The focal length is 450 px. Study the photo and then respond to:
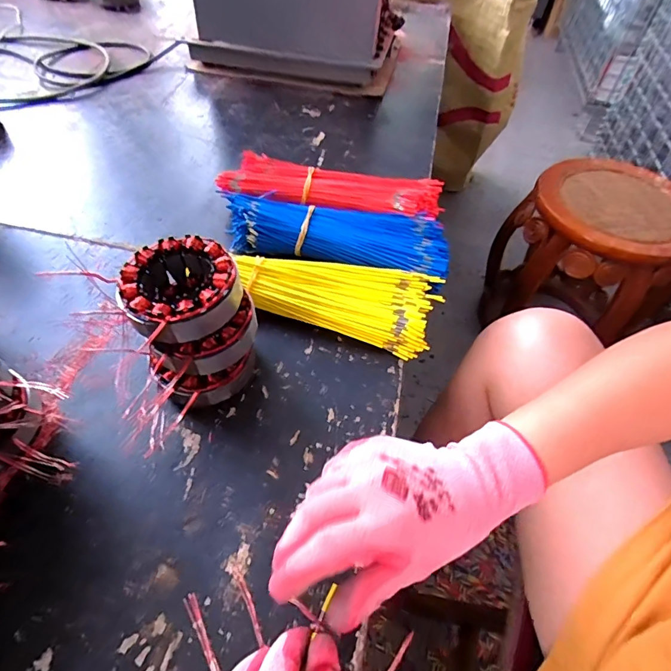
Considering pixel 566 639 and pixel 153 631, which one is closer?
pixel 153 631

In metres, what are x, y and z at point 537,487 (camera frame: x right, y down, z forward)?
(0.122, 0.092, 0.277)

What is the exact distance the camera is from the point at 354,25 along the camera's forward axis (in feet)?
2.189

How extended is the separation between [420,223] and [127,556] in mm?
412

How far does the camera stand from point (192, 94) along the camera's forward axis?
0.729m

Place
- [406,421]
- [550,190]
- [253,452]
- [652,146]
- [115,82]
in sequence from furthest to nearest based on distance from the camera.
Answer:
[652,146] > [406,421] > [550,190] > [115,82] > [253,452]

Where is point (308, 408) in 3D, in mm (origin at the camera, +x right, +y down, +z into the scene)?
(-24, 64, 389)

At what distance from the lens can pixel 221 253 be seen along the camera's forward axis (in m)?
0.345

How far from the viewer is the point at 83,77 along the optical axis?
0.715 meters

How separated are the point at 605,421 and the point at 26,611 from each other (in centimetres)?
40.5

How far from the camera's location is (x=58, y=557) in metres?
0.314

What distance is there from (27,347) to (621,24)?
1.870 meters

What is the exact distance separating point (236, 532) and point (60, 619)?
0.123m

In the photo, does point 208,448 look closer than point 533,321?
Yes

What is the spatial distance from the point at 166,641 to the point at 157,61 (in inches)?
33.30

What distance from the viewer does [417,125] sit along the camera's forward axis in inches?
27.66

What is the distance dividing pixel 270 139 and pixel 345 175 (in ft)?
0.573

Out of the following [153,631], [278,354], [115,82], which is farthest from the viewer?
[115,82]

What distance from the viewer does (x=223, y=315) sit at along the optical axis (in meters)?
0.335

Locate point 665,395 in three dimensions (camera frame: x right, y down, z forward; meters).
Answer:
(0.218, 0.039, 0.303)

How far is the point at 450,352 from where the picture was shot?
1.126 meters

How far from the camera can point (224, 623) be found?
0.963 ft

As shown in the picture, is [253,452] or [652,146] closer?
[253,452]
